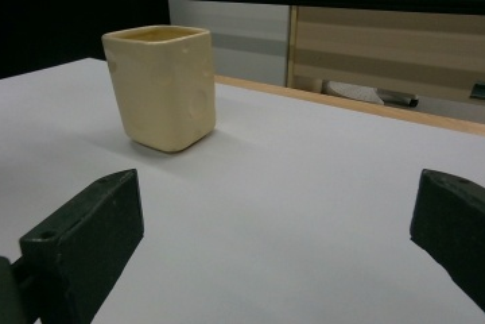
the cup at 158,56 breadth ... 9.6 cm
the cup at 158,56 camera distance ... 24.1 cm
